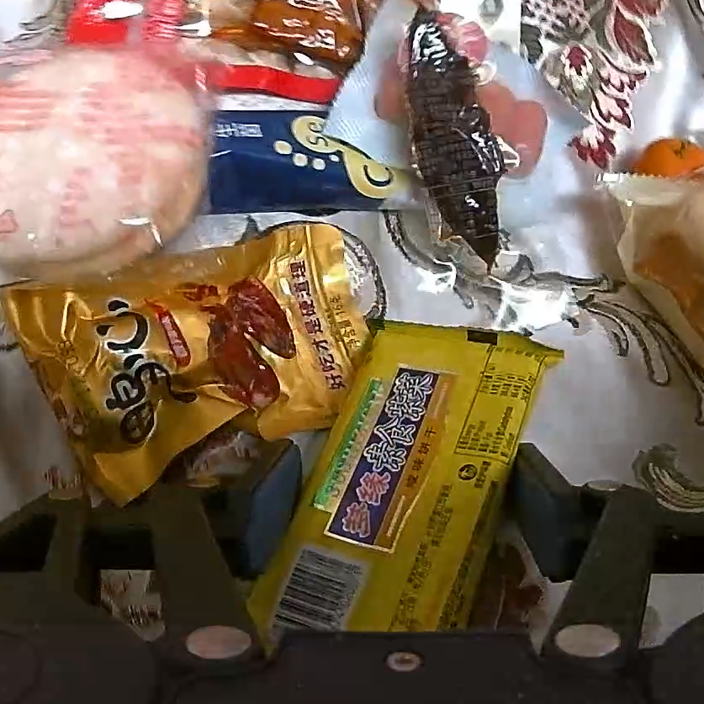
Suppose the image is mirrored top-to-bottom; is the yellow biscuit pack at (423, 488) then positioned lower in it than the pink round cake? no
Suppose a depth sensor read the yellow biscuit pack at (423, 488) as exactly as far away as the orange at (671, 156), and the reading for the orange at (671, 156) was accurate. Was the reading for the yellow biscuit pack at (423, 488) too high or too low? too high
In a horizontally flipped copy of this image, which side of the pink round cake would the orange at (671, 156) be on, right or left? left
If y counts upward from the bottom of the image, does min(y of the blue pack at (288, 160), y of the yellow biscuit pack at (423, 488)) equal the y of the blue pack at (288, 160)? no
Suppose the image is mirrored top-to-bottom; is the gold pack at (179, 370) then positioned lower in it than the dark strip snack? no
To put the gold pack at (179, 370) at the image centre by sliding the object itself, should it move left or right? right
